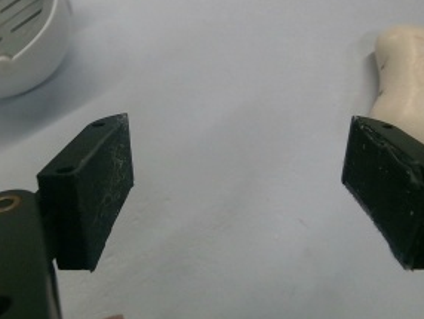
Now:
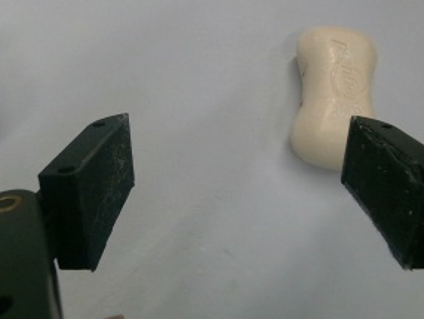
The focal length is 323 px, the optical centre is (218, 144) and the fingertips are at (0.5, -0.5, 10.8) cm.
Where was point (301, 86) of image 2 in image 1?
[379, 78]
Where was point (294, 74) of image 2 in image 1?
[371, 68]
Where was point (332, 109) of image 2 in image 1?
[415, 97]
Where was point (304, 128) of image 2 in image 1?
[384, 113]
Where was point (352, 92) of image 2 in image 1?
out of view
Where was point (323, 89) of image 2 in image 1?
[406, 79]
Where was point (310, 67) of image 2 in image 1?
[391, 60]
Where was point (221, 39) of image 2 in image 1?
[302, 30]
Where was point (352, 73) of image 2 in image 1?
out of view
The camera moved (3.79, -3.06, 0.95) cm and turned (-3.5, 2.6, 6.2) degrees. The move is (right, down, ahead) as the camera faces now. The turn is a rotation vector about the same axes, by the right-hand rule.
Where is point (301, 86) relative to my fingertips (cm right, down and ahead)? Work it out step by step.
Same point in image 1: (379, 78)
Lens distortion: small
Without the rotation = (379, 78) rotated by (3.5, -2.6, -6.2) degrees = (354, 43)
Parallax in x = 354 - 301 = 53 px
Pixels from centre = 354 - 218 = 136 px
Depth = (focal length * move right - pixels from centre * move ahead) / parallax = (323 * 3.79 - 136 * 0.95) / 53 = (1224.17 - 129.2) / 53 = 1094.97 / 53 = 20.7 cm
Right of the camera = (x - centre x) * depth / focal length = (301 - 218) * 20.7 / 323 = 5.3 cm
Down from the camera = (y - centre y) * depth / focal length = (86 - 144) * 20.7 / 323 = -3.7 cm
Offset = (right, down, depth) - fingertips = (5.3, -3.7, 20.7) - (0.5, -0.5, 10.8) = (4.8, -3.2, 9.9) cm
Between the fingers? no
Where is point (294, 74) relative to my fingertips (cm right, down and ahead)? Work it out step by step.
Same point in image 1: (371, 68)
Lens distortion: small
Without the rotation = (371, 68) rotated by (3.5, -2.6, -6.2) degrees = (346, 33)
Parallax in x = 346 - 294 = 52 px
Pixels from centre = 346 - 218 = 128 px
Depth = (focal length * move right - pixels from centre * move ahead) / parallax = (323 * 3.79 - 128 * 0.95) / 52 = (1224.17 - 121.6) / 52 = 1102.57 / 52 = 21.2 cm
Right of the camera = (x - centre x) * depth / focal length = (294 - 218) * 21.2 / 323 = 5.0 cm
Down from the camera = (y - centre y) * depth / focal length = (74 - 144) * 21.2 / 323 = -4.6 cm
Offset = (right, down, depth) - fingertips = (5.0, -4.6, 21.2) - (0.5, -0.5, 10.8) = (4.5, -4.1, 10.4) cm
Between the fingers? no
